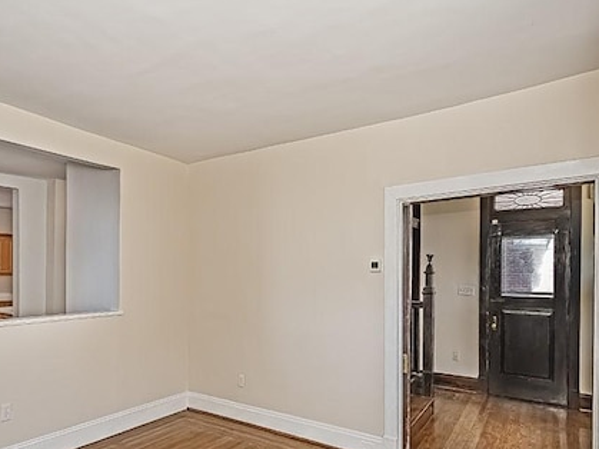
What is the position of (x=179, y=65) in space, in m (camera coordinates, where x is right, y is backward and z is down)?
(-0.67, -2.64, -0.87)

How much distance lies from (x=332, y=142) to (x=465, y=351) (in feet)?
10.6

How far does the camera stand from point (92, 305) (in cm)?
426

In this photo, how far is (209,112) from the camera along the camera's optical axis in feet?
11.1

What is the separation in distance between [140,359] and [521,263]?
13.5 feet

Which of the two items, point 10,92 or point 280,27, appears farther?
point 10,92

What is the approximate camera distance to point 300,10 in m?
2.15

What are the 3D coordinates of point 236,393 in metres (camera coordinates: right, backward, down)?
(-0.60, -4.28, 1.61)

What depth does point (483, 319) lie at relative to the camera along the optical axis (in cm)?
542

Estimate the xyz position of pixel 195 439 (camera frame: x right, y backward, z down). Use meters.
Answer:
(-0.88, -3.75, 1.82)

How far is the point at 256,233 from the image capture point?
430 cm

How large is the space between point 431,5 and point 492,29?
0.41 m

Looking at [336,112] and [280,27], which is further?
[336,112]

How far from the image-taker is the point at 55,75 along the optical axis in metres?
2.71

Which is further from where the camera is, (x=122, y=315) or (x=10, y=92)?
(x=122, y=315)

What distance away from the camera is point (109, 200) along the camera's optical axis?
165 inches

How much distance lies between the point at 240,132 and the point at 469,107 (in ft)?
5.58

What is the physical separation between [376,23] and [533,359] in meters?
4.24

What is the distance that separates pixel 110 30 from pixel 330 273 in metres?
2.36

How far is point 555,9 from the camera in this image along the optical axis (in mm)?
2206

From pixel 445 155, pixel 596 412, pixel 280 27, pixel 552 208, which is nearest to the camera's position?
pixel 280 27

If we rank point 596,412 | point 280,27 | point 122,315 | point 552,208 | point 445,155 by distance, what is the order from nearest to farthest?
point 280,27 < point 596,412 < point 445,155 < point 122,315 < point 552,208

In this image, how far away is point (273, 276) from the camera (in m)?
4.16
